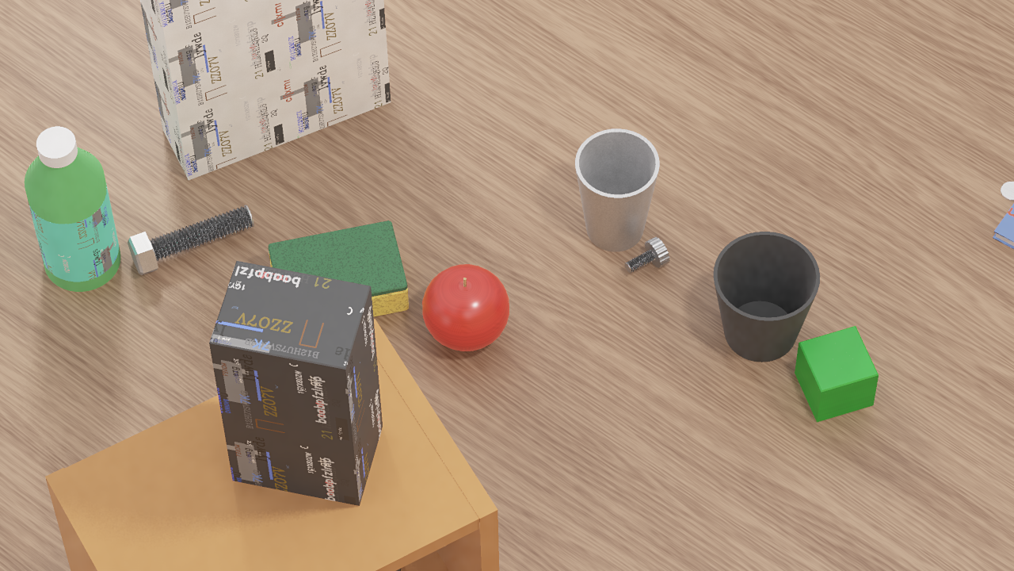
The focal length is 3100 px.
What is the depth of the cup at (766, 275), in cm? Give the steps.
Actual size: about 10.1 cm
Endpoints: (758, 231), (782, 356)
Apparent size = sqrt((782 - 758)^2 + (356 - 231)^2) = 127 px
Depth = focal length * actual size / apparent size = 3100 * 10.1 / 127 = 246.5 cm
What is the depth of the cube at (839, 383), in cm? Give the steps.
Actual size: about 6.4 cm
Endpoints: (825, 335), (848, 412)
Apparent size = sqrt((848 - 825)^2 + (412 - 335)^2) = 80 px
Depth = focal length * actual size / apparent size = 3100 * 6.4 / 80 = 248.0 cm
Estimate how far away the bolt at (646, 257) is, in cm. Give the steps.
Actual size: about 3.6 cm
Endpoints: (626, 269), (666, 247)
Apparent size = sqrt((666 - 626)^2 + (269 - 247)^2) = 46 px
Depth = focal length * actual size / apparent size = 3100 * 3.6 / 46 = 242.6 cm
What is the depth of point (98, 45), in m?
2.639
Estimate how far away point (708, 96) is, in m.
2.604
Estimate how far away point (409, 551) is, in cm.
201.0
